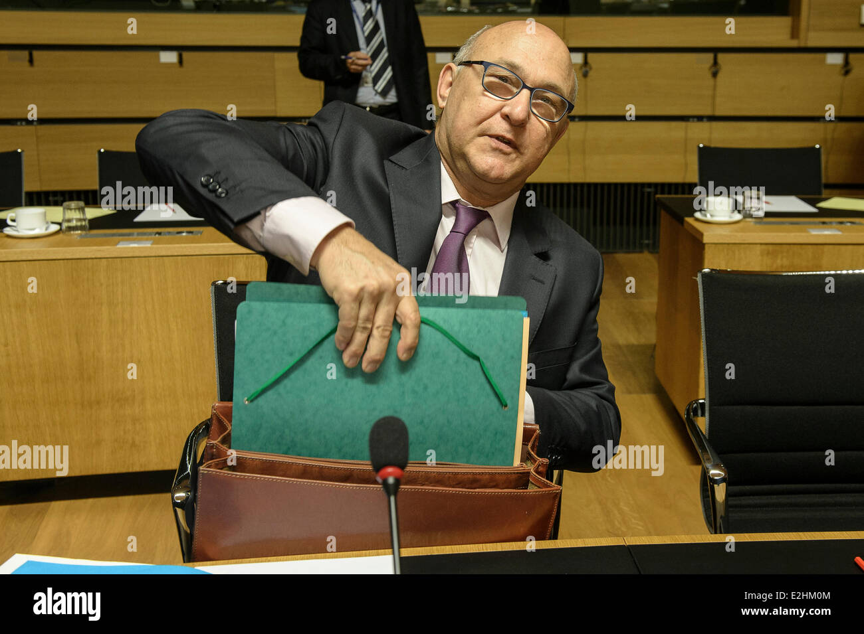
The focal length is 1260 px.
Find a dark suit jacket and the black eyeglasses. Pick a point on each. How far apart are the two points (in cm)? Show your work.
Dark suit jacket: pixel (406, 233), depth ≈ 160.9 cm
Black eyeglasses: pixel (515, 85), depth ≈ 154.6 cm
Gap in the image plane ≈ 22.3 cm
Depth gap = 160.9 - 154.6 = 6.3 cm
Distance = √(gap in the image plane² + depth gap²) = √(22.3² + 6.3²) = 23.2 cm
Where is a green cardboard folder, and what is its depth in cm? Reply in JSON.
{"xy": [389, 391], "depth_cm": 126.6}
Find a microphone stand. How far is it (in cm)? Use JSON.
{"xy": [393, 519], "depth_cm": 105.4}
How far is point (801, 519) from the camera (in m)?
1.942
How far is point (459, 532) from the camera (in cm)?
129.4
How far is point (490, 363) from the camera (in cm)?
126.1
